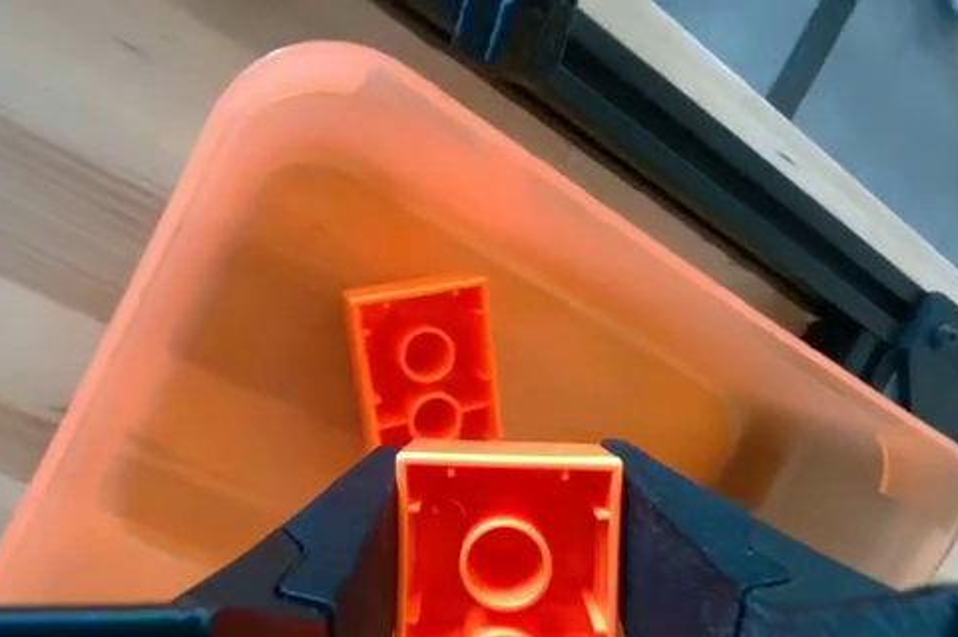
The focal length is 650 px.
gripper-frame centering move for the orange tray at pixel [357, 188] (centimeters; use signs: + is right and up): -3.1, 3.9
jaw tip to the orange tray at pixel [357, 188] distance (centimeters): 8.5
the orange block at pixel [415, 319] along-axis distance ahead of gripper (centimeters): 4.8
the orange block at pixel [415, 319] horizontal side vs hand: left
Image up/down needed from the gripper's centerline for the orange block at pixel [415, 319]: up
